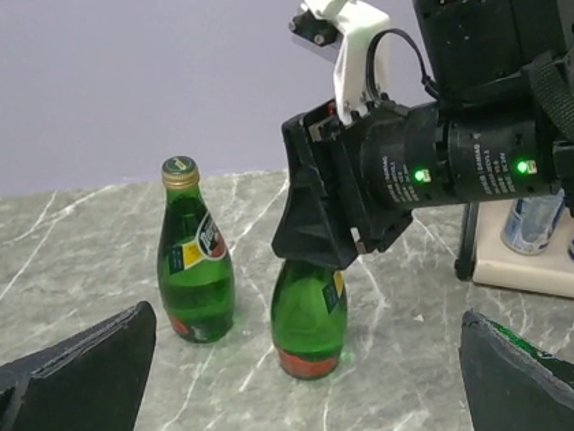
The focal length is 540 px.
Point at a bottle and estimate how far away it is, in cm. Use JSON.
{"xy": [194, 264], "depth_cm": 44.9}
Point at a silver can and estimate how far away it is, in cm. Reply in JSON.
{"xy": [530, 223], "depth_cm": 56.9}
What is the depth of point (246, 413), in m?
0.468
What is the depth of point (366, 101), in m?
0.326
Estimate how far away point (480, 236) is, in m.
0.614
